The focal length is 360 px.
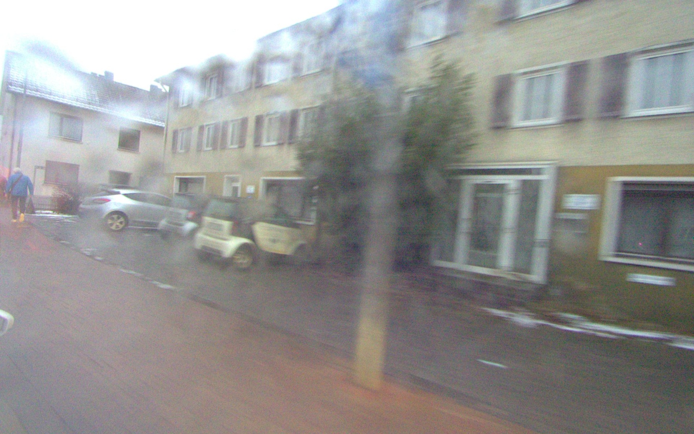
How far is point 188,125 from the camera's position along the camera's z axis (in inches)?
730

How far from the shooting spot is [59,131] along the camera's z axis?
70.0 feet

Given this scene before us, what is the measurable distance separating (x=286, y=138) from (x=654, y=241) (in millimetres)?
11102

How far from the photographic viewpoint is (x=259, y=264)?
872cm

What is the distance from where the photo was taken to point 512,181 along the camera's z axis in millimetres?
7873

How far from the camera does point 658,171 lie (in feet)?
21.9

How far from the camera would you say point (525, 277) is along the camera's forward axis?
760cm

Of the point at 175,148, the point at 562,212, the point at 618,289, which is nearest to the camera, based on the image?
the point at 618,289

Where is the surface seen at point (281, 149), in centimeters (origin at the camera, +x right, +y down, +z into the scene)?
(-258, -282, 1359)

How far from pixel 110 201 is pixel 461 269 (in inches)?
435

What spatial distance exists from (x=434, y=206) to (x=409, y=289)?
184 cm

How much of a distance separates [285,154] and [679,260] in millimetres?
11389

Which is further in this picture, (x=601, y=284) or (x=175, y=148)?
(x=175, y=148)

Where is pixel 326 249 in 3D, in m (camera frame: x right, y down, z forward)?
(-0.74, 0.73, 11.76)

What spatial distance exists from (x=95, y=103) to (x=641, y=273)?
27.8m

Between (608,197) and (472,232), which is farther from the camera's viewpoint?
(472,232)

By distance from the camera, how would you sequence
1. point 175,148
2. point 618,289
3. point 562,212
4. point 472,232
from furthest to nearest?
point 175,148 → point 472,232 → point 562,212 → point 618,289

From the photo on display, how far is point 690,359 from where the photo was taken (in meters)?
4.90

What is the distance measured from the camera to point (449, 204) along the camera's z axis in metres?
8.26

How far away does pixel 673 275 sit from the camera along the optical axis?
6469mm

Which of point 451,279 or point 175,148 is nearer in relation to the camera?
point 451,279

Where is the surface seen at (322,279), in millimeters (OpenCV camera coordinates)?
(-599, 1138, 8057)

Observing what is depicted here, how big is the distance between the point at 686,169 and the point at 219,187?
15.5m
